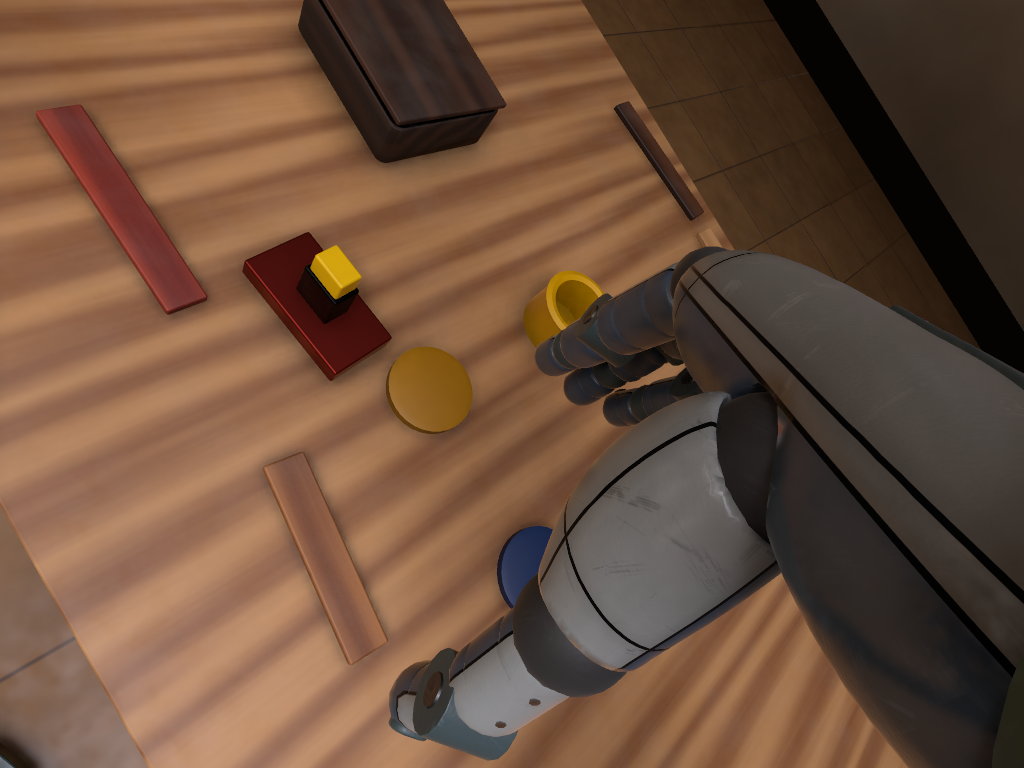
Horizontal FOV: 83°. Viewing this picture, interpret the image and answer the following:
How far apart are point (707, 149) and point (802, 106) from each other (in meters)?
0.958

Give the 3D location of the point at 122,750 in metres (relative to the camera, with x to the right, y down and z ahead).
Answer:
(-0.592, 0.557, 0.883)

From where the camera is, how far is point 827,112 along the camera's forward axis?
115.95 inches

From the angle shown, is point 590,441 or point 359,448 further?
point 590,441

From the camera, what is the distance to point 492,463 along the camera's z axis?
0.508 metres

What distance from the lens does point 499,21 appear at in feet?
2.321

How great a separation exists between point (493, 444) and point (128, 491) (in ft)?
0.886

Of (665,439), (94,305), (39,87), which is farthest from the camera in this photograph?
(39,87)

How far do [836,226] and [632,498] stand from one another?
2.977m

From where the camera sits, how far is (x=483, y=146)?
0.626 m

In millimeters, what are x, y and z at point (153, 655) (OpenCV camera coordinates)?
(-217, 164, 351)

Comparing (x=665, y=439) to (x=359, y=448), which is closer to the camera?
(x=665, y=439)

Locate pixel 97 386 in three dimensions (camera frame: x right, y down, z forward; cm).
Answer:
(-27.2, 0.2, 38.2)

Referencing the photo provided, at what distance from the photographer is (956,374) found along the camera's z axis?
0.066 metres

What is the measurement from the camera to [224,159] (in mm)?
476

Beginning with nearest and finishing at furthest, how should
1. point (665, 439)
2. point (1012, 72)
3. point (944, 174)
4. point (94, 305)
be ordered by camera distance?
point (665, 439) < point (94, 305) < point (1012, 72) < point (944, 174)

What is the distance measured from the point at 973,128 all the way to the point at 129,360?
408.4 centimetres

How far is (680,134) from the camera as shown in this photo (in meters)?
2.204

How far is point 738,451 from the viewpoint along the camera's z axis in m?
0.078

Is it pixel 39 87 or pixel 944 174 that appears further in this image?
pixel 944 174

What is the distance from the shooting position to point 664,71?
2.294 m

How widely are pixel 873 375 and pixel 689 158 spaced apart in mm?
2359

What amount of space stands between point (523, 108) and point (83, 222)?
0.463 m
